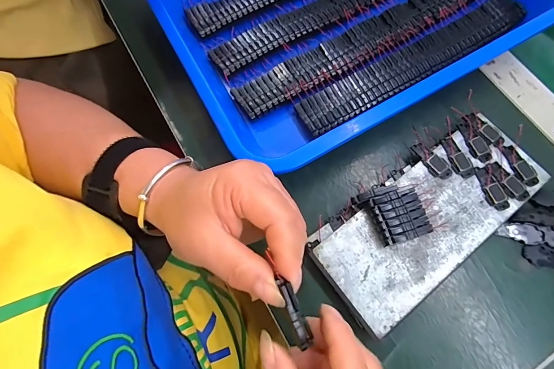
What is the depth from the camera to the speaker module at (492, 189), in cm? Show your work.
Edges: (479, 168), (503, 210)
True size across the view ≈ 4.0 cm
Apparent size = √((503 − 479)² + (210 − 168)²) = 48 px
Focal length ≈ 330 px
Distance = focal length × true size ÷ apparent size = 330 × 4.0 ÷ 48 = 27.5 cm
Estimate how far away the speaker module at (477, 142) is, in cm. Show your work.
Edges: (464, 121), (484, 162)
True size across the view ≈ 4.0 cm
Apparent size = √((484 − 464)² + (162 − 121)²) = 46 px
Distance = focal length × true size ÷ apparent size = 330 × 4.0 ÷ 46 = 28.7 cm
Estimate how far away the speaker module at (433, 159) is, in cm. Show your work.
Edges: (415, 144), (448, 177)
True size across the view ≈ 4.1 cm
Apparent size = √((448 − 415)² + (177 − 144)²) = 47 px
Distance = focal length × true size ÷ apparent size = 330 × 4.1 ÷ 47 = 28.8 cm
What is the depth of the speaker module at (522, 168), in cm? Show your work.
Edges: (502, 147), (536, 184)
True size across the view ≈ 4.3 cm
Apparent size = √((536 − 502)² + (184 − 147)²) = 50 px
Distance = focal length × true size ÷ apparent size = 330 × 4.3 ÷ 50 = 28.4 cm
